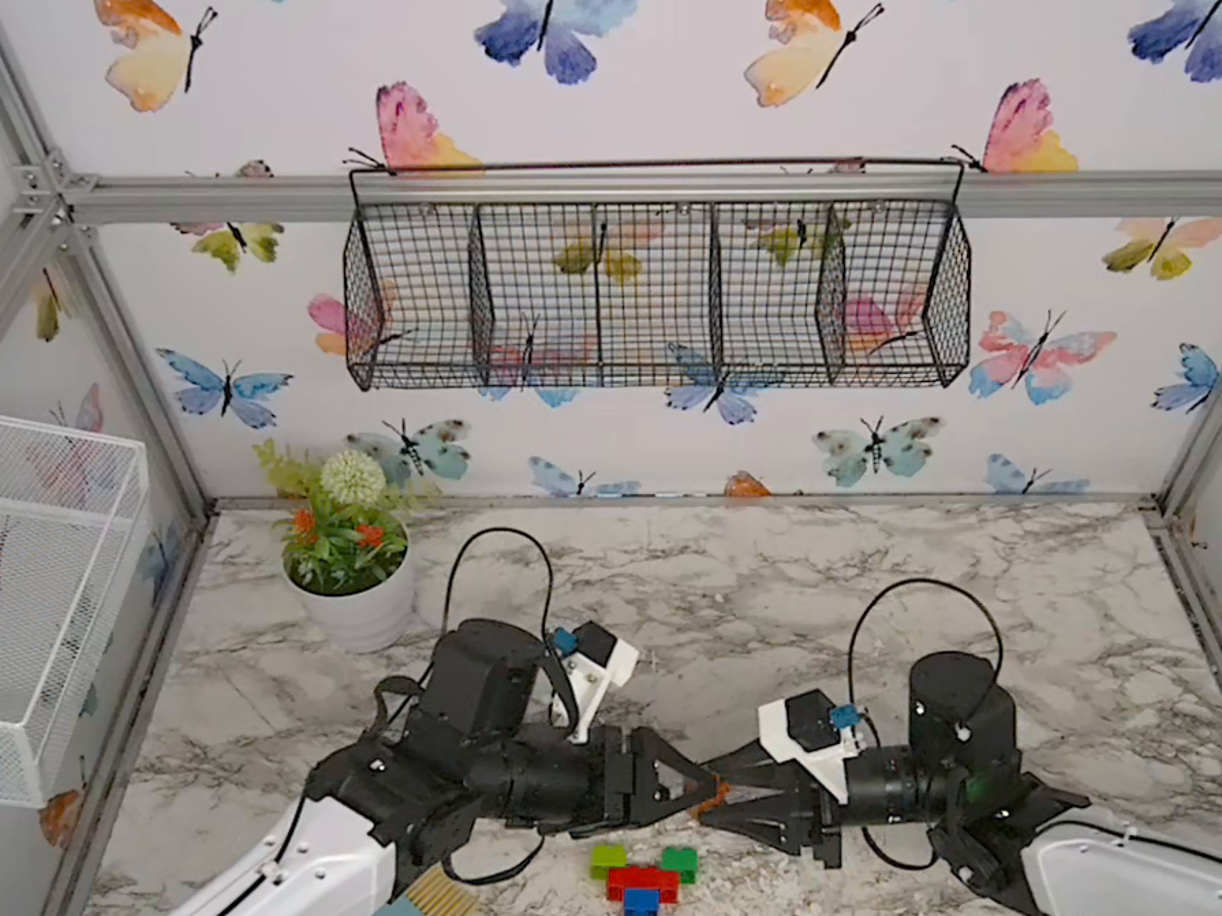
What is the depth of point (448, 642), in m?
0.616
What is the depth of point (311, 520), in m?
0.969
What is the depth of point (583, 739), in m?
0.705
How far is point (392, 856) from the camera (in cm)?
55.5
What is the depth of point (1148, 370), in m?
1.133
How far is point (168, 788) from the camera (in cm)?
99.4
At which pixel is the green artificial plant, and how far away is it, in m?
(344, 530), 0.993 m
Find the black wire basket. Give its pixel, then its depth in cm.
(683, 270), 99.1 cm
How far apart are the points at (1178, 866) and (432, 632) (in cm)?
76.6
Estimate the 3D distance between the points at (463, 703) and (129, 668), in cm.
70.2
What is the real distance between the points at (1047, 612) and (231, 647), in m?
0.888
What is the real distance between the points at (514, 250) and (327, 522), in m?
0.314
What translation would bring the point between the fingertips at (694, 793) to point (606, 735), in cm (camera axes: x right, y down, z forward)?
-6.2, -5.3, -7.6
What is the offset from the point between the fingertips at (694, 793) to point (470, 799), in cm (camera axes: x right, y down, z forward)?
-14.1, -2.3, -14.0
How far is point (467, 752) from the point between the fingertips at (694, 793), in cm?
20.5
